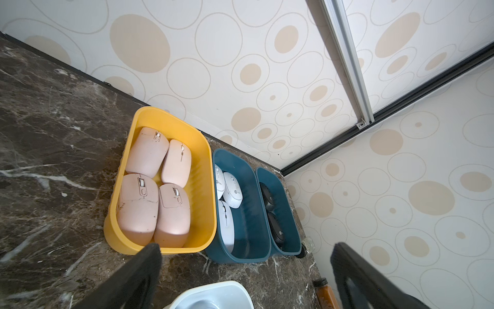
Does the end effector need a leftward or rightward shift to align with the yellow box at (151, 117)? Left.
Forward gap along the tool axis between gripper tips and the yellow box? Write numbers in words. Two hundred seventy-four millimetres.
